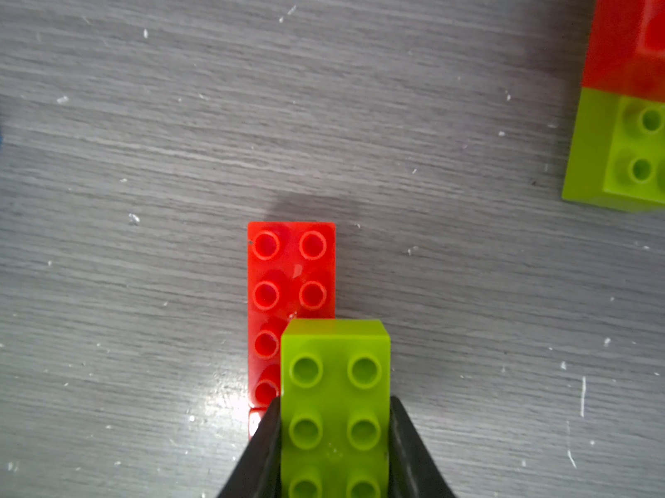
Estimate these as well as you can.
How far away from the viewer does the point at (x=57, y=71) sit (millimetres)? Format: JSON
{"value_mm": 116}
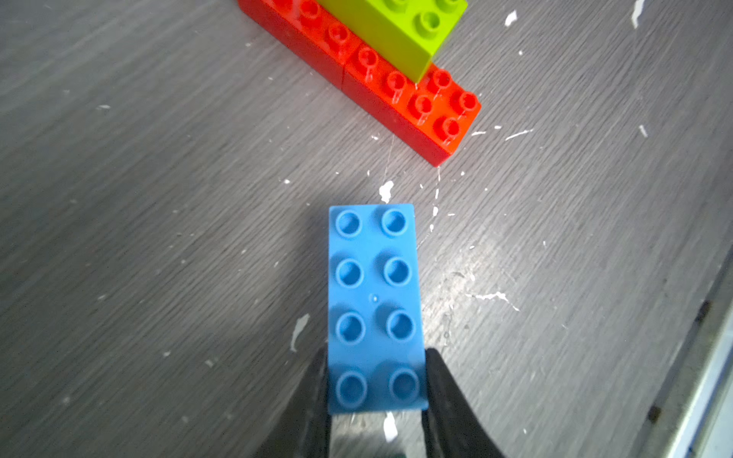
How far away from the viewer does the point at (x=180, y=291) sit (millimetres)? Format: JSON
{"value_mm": 111}
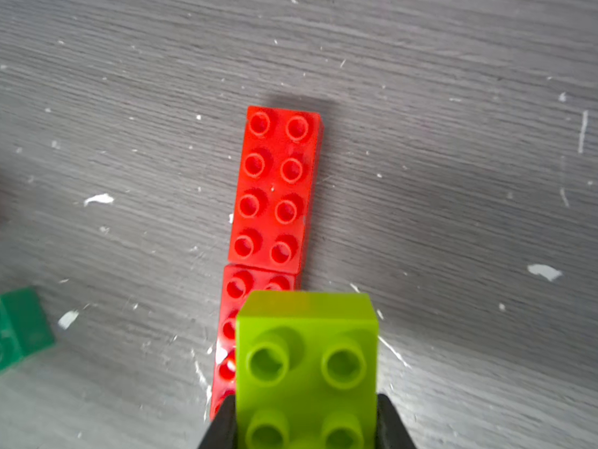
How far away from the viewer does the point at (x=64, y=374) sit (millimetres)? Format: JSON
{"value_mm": 196}
